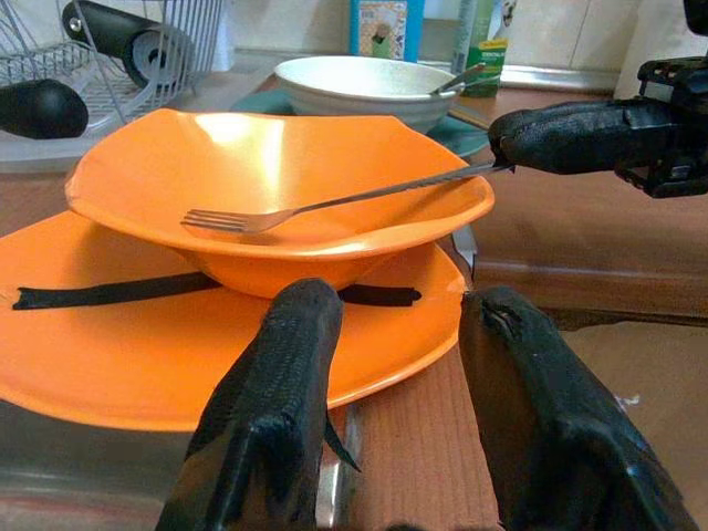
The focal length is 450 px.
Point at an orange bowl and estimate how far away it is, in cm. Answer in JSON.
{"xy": [170, 163], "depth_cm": 24.1}
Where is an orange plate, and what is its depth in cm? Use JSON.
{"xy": [134, 365], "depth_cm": 16.1}
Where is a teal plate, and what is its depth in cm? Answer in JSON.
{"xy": [460, 137], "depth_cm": 40.2}
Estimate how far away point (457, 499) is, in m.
0.149
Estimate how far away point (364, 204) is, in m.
0.263
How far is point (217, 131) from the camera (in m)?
0.267
